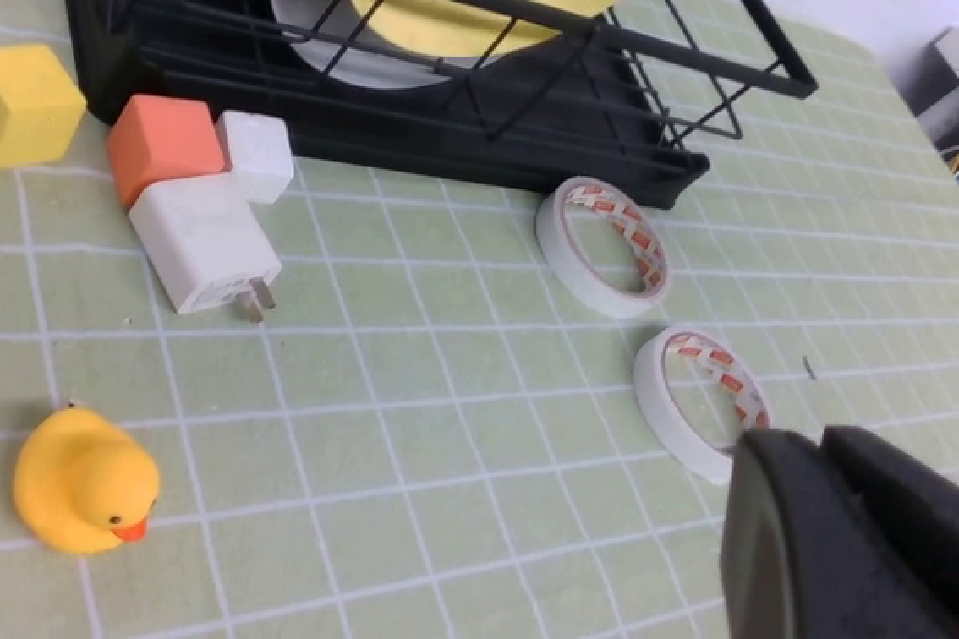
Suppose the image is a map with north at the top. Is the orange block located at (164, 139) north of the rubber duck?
Yes
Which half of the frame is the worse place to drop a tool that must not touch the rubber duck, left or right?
Left
